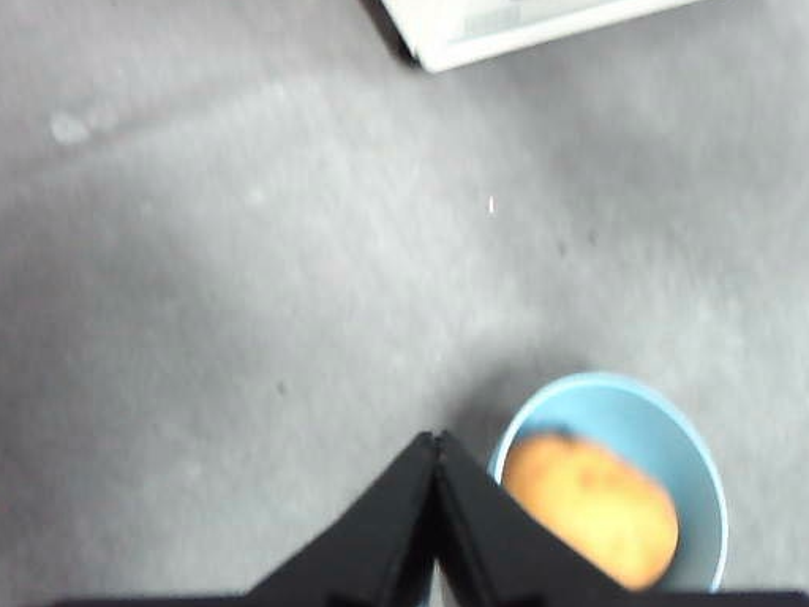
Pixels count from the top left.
<question>Must the end effector translate rightward to align with the blue bowl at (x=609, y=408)? Return a boolean.</question>
<answer>true</answer>
<question>distance from camera to the blue bowl, in centimetres? Tell me briefly.</question>
<answer>About 36.6 cm from the camera.</answer>
